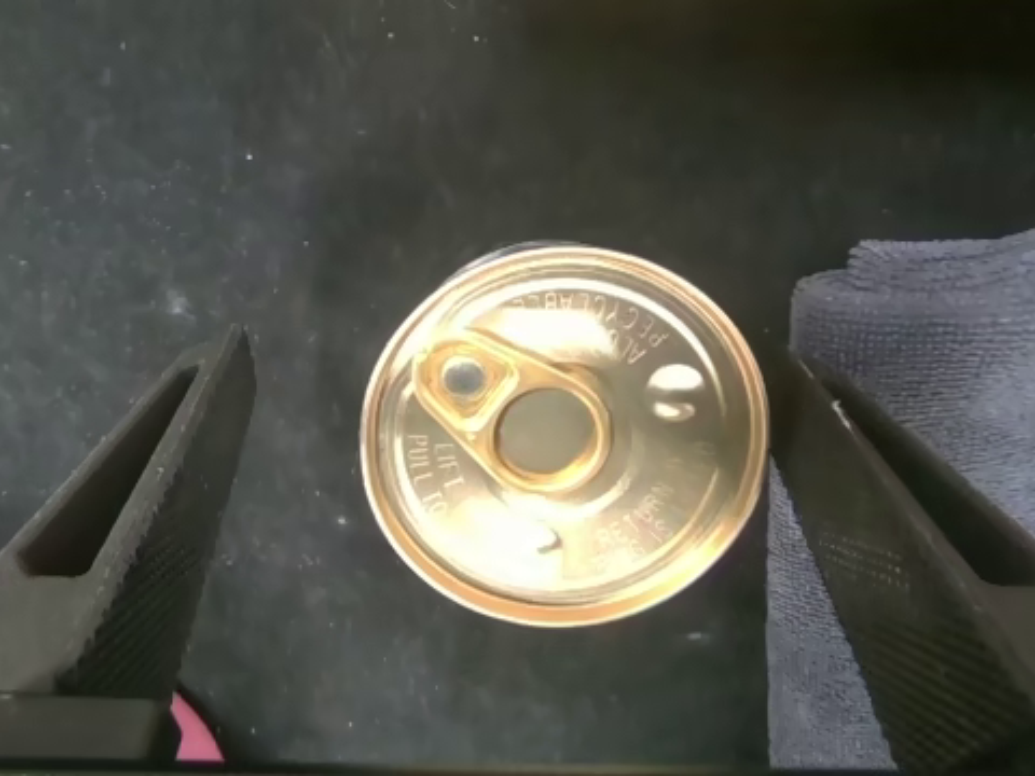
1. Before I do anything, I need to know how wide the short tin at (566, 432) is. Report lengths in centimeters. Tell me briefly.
The short tin at (566, 432) measures 6.5 centimeters across.
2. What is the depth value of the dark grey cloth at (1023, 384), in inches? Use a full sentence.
Relative to the camera, the dark grey cloth at (1023, 384) sits at a depth of 4.7 inches.
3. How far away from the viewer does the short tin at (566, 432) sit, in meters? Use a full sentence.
The camera is separated from the short tin at (566, 432) by 0.113 meters.
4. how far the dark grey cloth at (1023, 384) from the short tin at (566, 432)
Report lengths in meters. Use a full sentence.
Between the dark grey cloth at (1023, 384) and the short tin at (566, 432), the distance is 0.080 meters.
